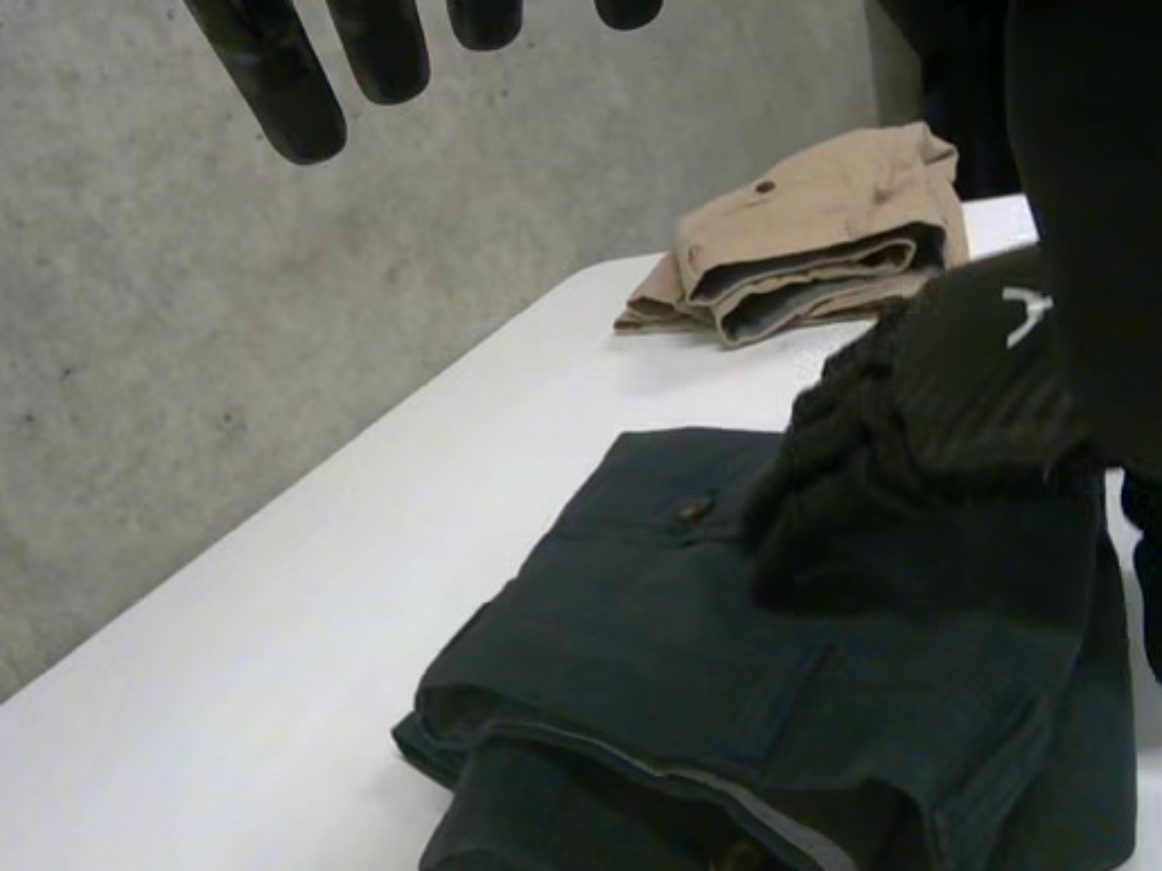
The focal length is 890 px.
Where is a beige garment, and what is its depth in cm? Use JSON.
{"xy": [808, 240], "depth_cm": 61.7}
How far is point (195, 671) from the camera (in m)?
0.520
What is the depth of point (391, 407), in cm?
82.3
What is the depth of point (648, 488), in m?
0.410
